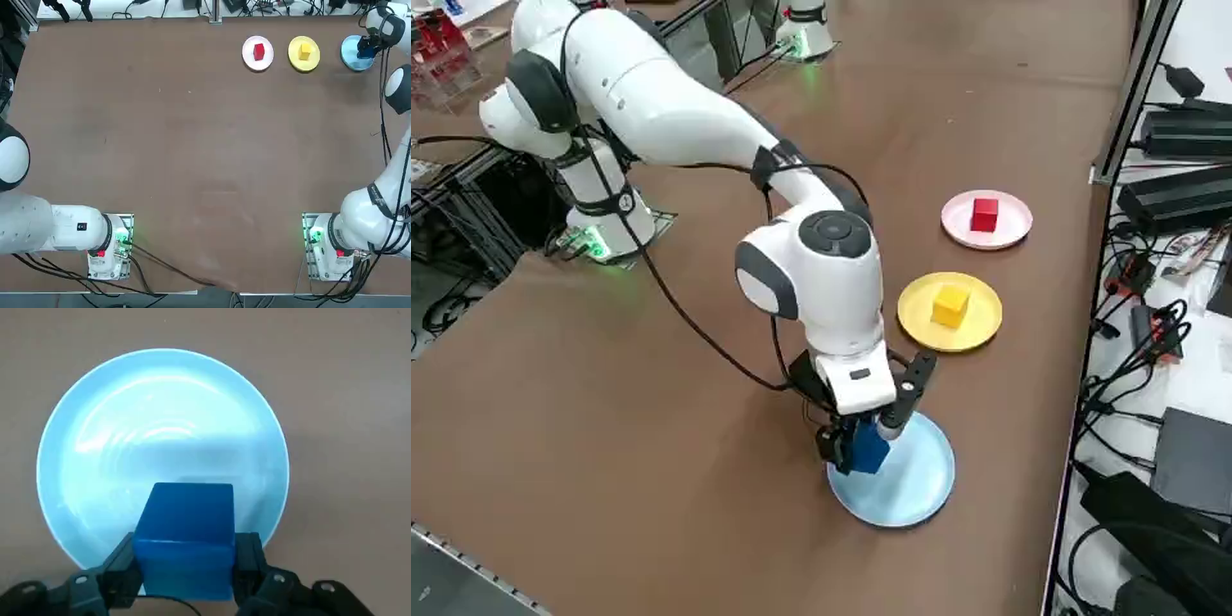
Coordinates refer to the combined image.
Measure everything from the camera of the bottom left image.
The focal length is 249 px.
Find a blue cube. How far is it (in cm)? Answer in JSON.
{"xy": [186, 540], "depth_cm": 11.0}
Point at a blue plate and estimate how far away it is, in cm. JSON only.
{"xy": [161, 430], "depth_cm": 19.9}
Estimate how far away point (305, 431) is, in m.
0.22
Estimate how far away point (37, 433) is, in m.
0.19
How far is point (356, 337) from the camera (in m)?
0.22
